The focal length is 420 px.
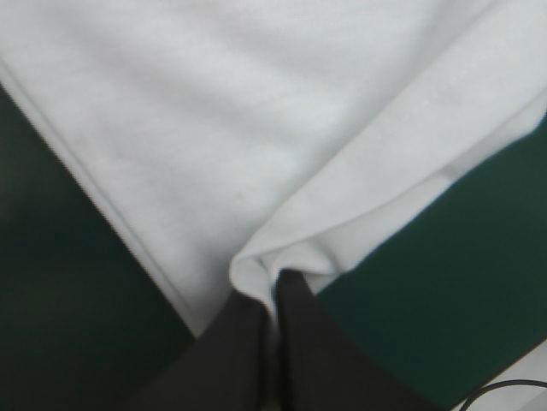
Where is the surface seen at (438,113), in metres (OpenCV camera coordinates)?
(0.046, -0.020, 0.118)

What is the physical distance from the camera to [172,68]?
9.7 cm

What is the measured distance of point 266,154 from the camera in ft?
0.36

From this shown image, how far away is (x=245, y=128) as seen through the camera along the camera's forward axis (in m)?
0.11

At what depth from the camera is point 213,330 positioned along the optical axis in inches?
3.25

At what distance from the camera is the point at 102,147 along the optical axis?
0.322 ft

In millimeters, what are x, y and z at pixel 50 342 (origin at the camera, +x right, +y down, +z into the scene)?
(-57, 41, 111)

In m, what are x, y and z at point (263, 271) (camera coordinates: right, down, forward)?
(-0.002, 0.023, 0.109)

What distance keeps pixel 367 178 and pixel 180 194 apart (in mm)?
51

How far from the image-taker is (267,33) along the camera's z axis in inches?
3.98

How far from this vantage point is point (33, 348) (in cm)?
11.1

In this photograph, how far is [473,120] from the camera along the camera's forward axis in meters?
0.12

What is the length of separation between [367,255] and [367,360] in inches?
2.14

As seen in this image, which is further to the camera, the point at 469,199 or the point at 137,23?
the point at 469,199

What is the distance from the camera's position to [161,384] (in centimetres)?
6.5

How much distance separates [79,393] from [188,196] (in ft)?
0.21

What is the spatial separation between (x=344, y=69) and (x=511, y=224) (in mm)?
77

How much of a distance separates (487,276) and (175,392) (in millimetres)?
116

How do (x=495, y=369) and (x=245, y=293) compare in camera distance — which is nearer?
(x=245, y=293)

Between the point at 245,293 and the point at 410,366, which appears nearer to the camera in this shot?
the point at 245,293

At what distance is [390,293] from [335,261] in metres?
0.03
